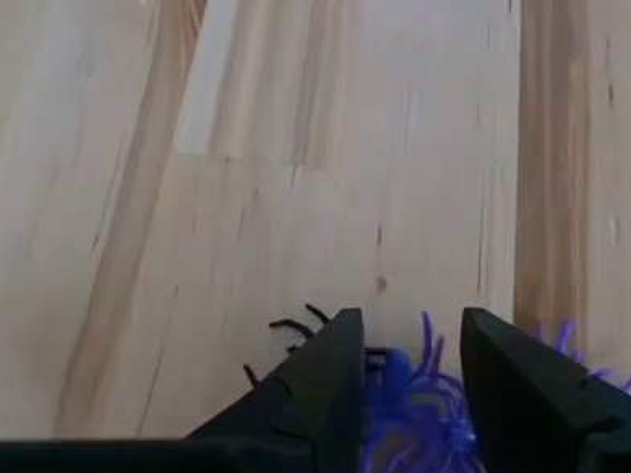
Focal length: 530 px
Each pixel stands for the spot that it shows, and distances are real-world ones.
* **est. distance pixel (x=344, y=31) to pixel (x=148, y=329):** 9.3cm
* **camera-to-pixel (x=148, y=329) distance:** 12.5cm
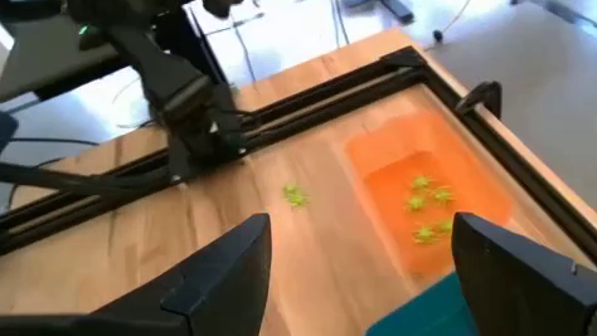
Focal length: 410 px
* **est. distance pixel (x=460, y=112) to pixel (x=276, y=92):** 33.0cm
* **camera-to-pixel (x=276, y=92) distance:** 74.4cm
